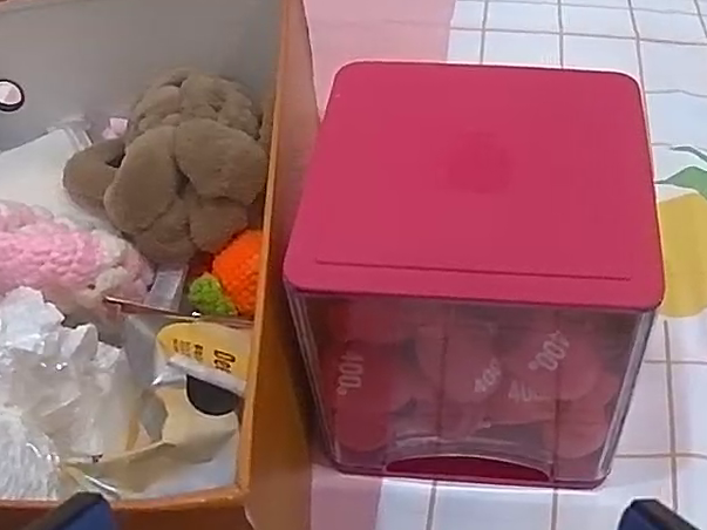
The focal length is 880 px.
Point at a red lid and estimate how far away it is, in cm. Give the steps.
Pixel: (470, 184)
Edge pixels: (306, 175), (654, 193)
Size in the image = √((654 − 306)² + (193 − 175)²) = 348 px
Real size ≈ 11.9 cm
Distance = focal length × real size ÷ size in the image = 880 × 11.9 ÷ 348 = 30.1 cm
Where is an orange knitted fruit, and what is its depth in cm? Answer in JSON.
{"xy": [229, 274], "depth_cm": 37.2}
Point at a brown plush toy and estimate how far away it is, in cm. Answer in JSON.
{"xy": [183, 179], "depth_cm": 37.2}
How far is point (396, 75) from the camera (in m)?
0.335
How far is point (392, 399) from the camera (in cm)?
31.5
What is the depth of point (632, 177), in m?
0.289
